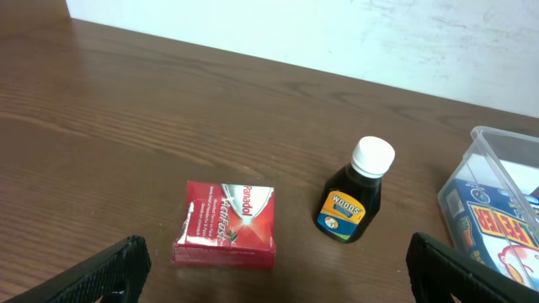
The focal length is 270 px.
The small dark brown bottle is positioned to the gripper's right.
Along the tool axis, the red box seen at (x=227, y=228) sits beyond the tool tip by 0.11 m.
The remaining forward travel before the fingers are even with the white cap is 0.12 m.
The off-center distance of the red box from the gripper centerline is 0.04 m left.
The along-axis distance from the fingertips to the small dark brown bottle works out to 0.13 m.
The white cap is positioned to the gripper's right.
